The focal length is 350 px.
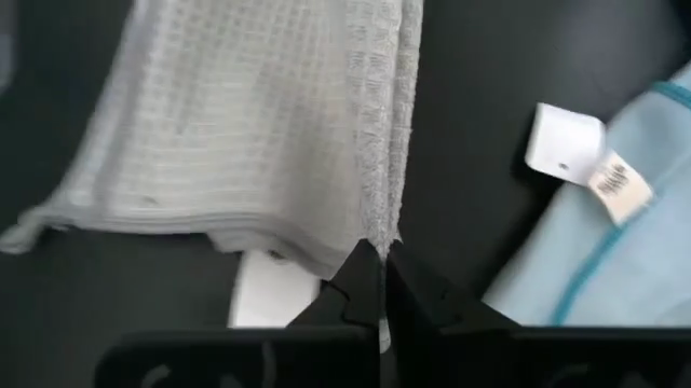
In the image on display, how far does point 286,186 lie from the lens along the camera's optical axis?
16.8 cm

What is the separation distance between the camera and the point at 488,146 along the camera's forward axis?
199 millimetres

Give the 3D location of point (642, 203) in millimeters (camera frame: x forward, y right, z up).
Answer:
(181, 154, -3)

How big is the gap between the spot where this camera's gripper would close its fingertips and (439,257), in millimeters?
82

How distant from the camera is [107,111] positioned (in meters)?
0.169

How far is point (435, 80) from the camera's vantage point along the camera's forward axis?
203 millimetres

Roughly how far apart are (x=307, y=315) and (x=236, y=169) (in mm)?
121

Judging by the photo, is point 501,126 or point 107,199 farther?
point 501,126

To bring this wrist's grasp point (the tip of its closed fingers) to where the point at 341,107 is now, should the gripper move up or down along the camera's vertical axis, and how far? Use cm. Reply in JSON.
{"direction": "up", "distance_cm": 6.4}

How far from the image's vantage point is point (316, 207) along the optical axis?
0.548 feet

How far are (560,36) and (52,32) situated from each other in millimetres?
292

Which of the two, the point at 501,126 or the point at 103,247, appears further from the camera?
the point at 501,126

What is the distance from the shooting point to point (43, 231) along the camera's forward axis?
0.513ft

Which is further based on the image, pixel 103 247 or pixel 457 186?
pixel 457 186

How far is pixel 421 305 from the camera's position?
0.066 meters

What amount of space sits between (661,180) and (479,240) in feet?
0.323

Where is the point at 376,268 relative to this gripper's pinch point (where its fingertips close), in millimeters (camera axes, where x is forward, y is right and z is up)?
(-26, -4, 2)

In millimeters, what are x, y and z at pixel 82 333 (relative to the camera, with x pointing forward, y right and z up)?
(150, -115, -59)

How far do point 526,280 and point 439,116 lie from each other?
9.8 cm

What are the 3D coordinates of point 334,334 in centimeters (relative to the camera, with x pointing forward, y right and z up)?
(3.6, -0.1, -1.4)

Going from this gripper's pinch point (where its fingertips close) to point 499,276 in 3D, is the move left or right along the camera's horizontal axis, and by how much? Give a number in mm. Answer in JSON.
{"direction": "right", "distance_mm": 69}

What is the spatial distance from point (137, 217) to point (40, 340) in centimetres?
6.3

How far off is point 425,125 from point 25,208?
0.199 m

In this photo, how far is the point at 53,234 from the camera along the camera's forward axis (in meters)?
0.156

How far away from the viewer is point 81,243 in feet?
0.516
